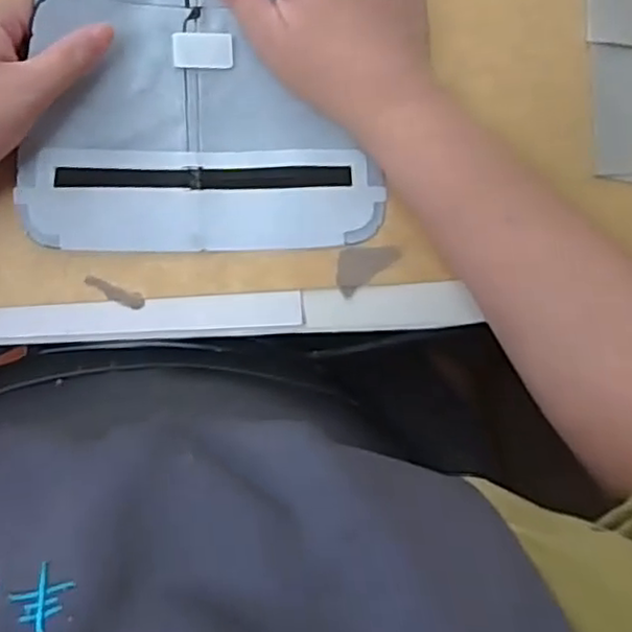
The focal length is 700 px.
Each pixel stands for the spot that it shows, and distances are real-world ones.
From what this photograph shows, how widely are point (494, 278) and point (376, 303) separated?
6.2 centimetres

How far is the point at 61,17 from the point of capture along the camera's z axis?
307mm

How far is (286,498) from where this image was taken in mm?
262

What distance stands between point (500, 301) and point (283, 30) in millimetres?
168

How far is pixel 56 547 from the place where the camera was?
219mm

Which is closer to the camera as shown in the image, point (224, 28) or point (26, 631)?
point (26, 631)

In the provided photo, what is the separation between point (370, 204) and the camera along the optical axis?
392mm

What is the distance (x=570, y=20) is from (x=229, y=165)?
21.1 cm

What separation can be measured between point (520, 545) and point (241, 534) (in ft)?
0.338

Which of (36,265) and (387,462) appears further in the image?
(36,265)

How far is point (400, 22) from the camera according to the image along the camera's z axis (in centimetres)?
34.2

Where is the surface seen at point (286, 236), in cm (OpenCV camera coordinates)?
(-1.7, -4.3, 38.1)

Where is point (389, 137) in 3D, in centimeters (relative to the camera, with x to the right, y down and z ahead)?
(3.5, -9.0, 35.5)

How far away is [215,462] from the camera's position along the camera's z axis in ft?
0.855

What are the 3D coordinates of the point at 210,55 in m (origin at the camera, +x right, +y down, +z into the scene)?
(-0.055, -0.138, 0.355)

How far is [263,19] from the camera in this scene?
342 mm

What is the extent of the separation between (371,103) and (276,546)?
0.681 feet

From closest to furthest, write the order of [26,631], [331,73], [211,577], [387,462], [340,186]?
[26,631]
[211,577]
[387,462]
[331,73]
[340,186]

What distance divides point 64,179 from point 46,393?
0.342 ft

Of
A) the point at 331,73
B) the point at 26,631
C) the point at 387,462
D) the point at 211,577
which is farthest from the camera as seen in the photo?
the point at 331,73

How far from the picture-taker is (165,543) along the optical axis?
0.232 metres

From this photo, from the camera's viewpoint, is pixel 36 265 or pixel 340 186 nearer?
pixel 36 265

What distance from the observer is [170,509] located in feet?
0.790
